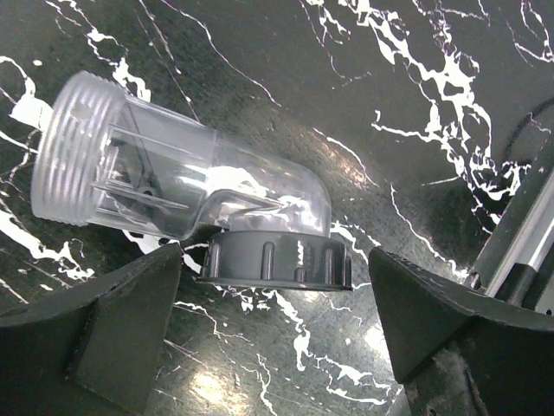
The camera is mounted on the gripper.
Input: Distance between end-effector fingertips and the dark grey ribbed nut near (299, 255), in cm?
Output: 2.6 cm
